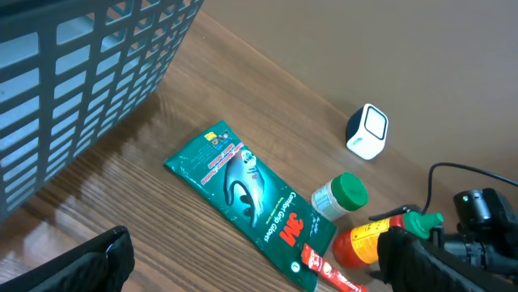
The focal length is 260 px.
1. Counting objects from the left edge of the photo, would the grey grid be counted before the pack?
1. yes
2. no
1
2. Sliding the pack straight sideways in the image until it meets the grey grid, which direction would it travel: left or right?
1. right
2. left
2
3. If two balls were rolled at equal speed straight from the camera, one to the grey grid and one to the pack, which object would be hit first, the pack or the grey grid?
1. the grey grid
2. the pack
1
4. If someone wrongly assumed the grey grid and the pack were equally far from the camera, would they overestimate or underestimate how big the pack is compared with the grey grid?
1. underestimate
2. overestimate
1
